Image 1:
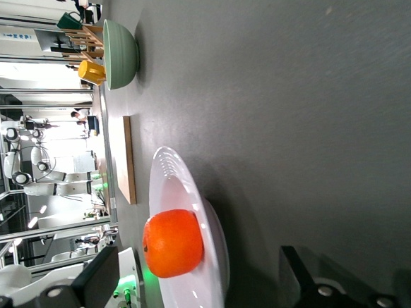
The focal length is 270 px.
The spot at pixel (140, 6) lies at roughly 20 in from the camera.
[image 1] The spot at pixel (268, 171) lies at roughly 7 in from the camera.
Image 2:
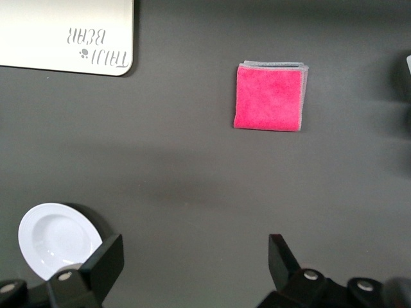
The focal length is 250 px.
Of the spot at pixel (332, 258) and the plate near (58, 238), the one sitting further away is the plate near (58, 238).
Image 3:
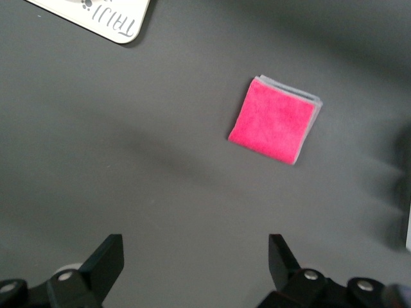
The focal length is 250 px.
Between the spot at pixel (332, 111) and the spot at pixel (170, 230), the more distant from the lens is the spot at pixel (170, 230).
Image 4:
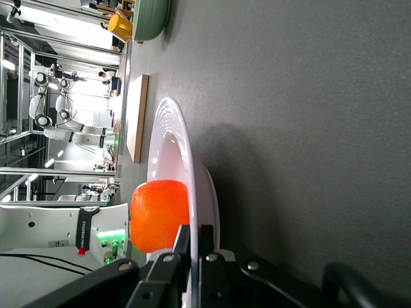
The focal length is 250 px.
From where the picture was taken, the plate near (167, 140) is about 10 in away.
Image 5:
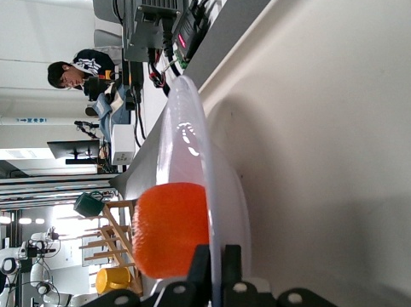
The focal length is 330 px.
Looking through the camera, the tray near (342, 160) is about 5 in away.
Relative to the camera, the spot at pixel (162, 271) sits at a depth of 8 in.
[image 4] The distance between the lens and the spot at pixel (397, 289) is 3 in.
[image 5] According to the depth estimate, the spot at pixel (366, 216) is 5 in from the camera.
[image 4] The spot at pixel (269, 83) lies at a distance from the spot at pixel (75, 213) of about 29 in.
